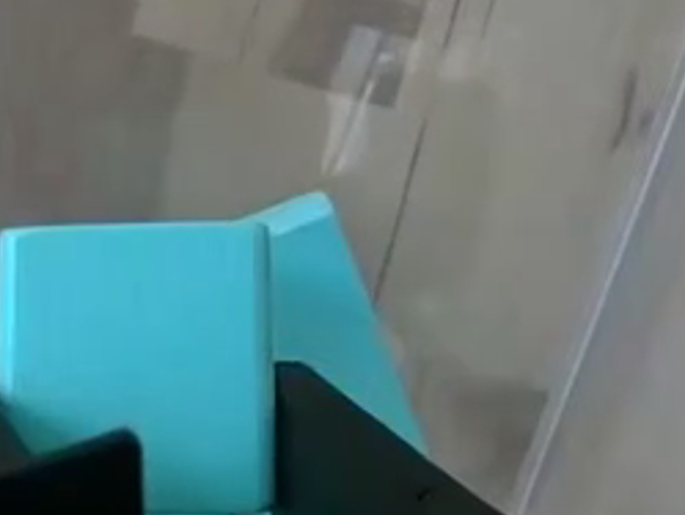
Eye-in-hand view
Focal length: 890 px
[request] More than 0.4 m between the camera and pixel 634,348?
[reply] no
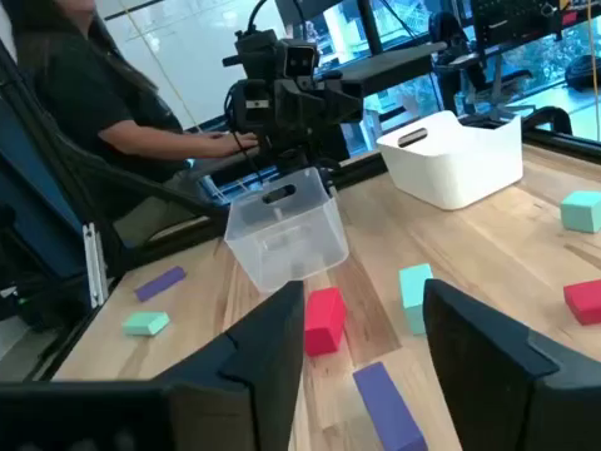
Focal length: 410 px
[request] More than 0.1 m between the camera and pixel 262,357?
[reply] no
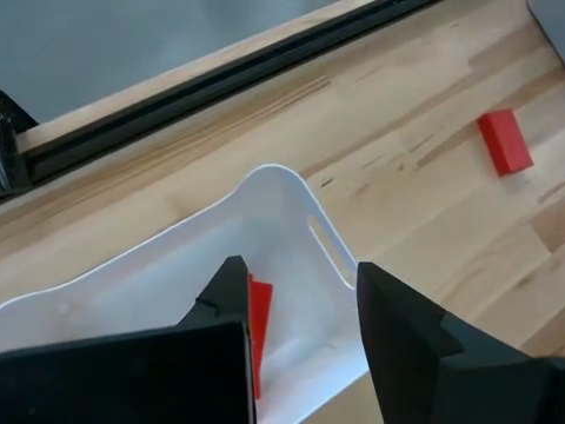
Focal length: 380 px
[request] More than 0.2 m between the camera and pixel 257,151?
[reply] yes
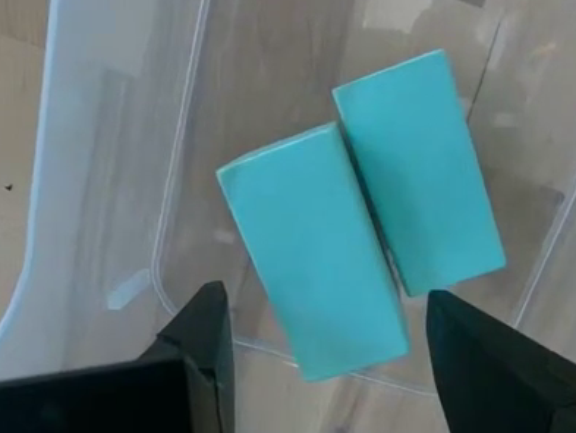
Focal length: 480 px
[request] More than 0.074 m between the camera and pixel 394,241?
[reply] yes
